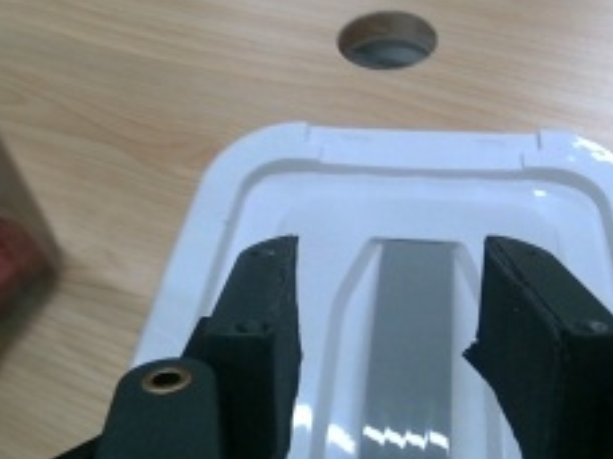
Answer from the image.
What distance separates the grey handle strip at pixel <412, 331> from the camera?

7.5 inches

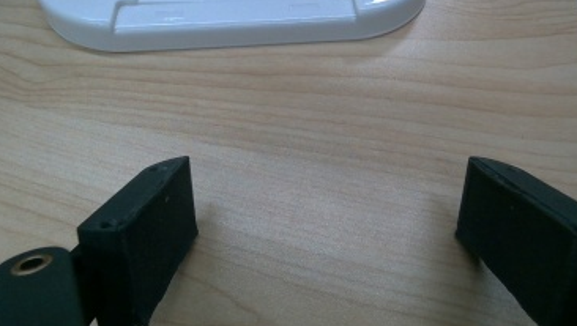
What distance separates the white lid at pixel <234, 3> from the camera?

5.3 inches

